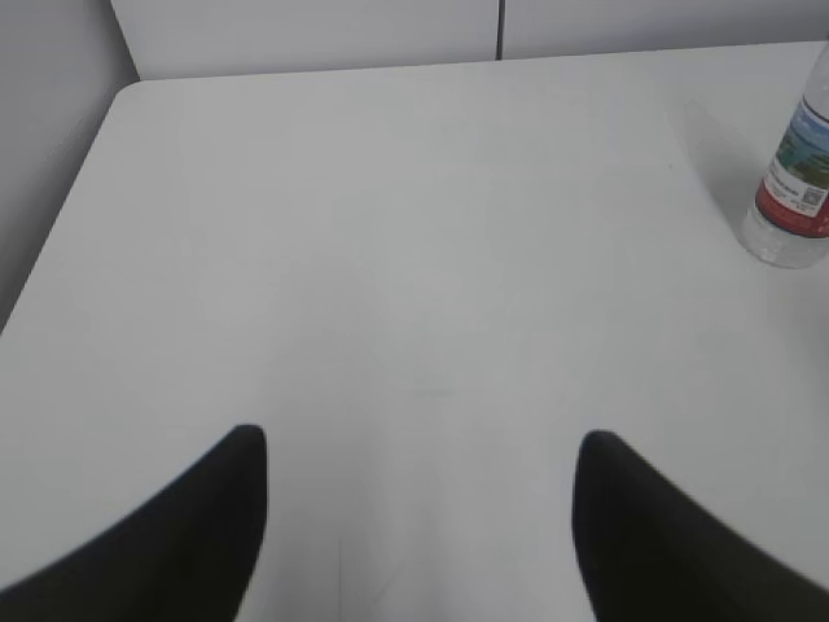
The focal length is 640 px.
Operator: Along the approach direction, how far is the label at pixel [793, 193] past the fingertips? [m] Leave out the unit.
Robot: 0.309
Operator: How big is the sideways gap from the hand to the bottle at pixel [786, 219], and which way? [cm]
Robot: right: 24.1
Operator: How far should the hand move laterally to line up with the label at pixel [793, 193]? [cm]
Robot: right: 23.8
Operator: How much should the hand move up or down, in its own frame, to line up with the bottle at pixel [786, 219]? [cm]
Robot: down: 3.3
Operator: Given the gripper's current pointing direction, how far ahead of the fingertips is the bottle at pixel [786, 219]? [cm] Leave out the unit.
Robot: 31.6
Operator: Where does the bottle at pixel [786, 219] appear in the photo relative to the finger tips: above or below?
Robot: above
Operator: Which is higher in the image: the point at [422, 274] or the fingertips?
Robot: the point at [422, 274]
